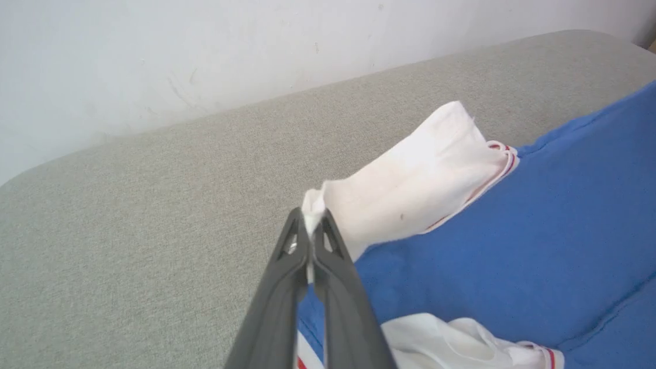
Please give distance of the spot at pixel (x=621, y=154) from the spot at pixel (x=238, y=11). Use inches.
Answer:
21.0 in
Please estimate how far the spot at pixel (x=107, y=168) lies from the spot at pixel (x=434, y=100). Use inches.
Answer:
17.1 in
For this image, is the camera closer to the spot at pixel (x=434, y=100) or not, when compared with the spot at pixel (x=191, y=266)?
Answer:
no
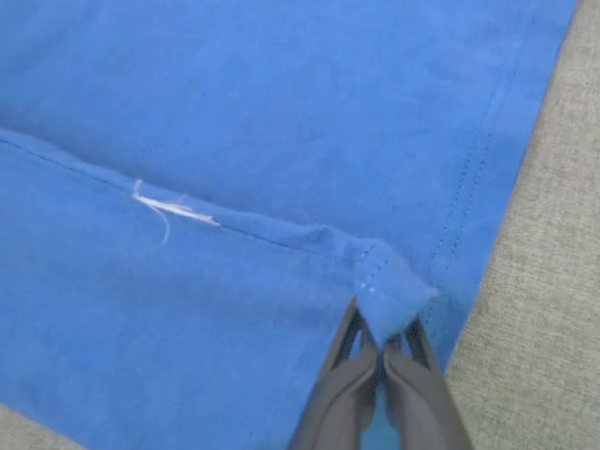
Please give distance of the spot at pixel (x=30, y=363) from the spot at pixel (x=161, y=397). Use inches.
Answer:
2.0 in
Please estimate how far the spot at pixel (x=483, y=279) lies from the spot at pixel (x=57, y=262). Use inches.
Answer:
5.8 in
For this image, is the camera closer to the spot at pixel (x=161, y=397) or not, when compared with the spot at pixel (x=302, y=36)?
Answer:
yes
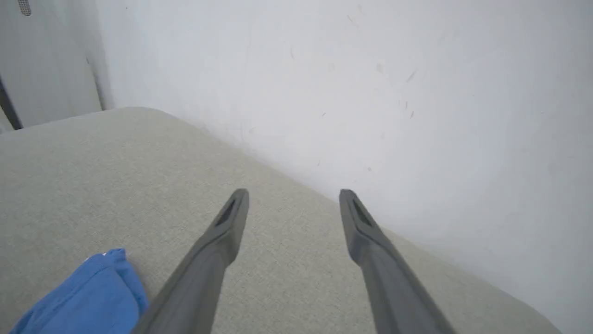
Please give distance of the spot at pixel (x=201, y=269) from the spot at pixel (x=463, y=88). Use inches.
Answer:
19.4 in
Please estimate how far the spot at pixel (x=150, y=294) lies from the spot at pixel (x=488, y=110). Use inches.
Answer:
22.4 in
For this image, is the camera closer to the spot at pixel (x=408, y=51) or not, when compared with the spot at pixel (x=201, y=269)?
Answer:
no
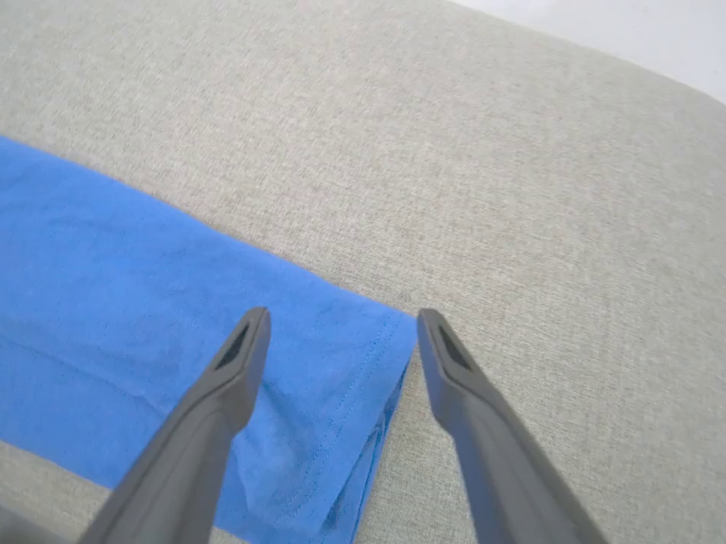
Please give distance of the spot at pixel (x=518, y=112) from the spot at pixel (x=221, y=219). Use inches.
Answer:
9.1 in
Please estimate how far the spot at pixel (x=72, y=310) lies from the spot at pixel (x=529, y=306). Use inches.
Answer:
9.9 in
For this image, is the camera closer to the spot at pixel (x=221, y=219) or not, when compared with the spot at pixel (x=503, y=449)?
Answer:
no
